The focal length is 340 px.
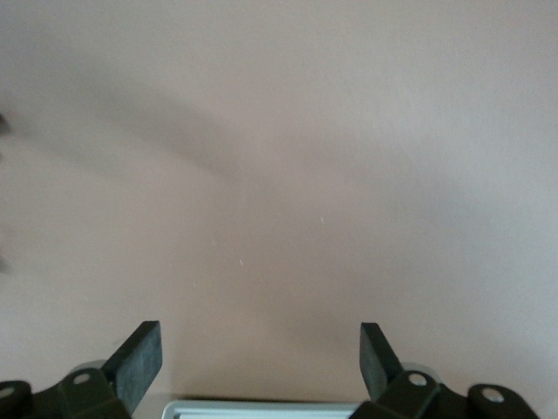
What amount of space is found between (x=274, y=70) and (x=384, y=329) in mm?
320

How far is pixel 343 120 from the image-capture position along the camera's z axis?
30.0 centimetres

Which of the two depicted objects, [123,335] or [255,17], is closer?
[255,17]

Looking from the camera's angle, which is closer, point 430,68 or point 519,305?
point 430,68

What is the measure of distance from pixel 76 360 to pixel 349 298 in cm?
33.6

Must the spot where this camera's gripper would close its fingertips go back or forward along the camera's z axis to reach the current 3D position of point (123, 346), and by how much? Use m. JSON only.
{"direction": "back", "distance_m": 0.039}

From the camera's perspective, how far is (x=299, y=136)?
304 mm

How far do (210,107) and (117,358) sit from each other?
0.731ft

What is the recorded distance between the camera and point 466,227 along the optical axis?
354mm

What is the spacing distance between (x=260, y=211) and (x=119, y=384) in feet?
0.756

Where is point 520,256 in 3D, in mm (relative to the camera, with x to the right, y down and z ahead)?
(267, 48, 373)

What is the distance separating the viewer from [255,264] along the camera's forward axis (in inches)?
14.15

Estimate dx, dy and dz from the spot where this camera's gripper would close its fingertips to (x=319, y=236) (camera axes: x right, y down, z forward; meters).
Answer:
(0.049, -0.039, 0.185)

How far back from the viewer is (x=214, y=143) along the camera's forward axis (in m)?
0.303

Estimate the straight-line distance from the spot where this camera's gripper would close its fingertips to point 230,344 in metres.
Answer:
0.266

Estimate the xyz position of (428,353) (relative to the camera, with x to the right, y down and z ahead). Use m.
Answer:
(0.189, 0.180, 0.431)

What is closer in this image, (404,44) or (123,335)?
(404,44)

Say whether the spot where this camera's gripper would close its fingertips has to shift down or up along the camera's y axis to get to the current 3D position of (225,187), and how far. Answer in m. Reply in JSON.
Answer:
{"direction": "up", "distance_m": 0.087}

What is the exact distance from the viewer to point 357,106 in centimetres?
29.5

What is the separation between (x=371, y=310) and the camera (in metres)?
0.396

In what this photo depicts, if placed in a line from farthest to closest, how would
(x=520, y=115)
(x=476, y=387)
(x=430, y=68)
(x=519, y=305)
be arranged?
1. (x=519, y=305)
2. (x=520, y=115)
3. (x=430, y=68)
4. (x=476, y=387)

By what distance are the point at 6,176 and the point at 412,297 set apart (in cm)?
43.2

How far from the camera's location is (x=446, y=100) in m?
0.297

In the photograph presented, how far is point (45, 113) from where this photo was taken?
0.932 ft

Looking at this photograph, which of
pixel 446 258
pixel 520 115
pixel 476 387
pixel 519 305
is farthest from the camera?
pixel 519 305

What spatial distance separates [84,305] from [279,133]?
0.938 feet

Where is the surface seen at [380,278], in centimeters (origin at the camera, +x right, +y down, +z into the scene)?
(11.0, 7.3, 37.7)
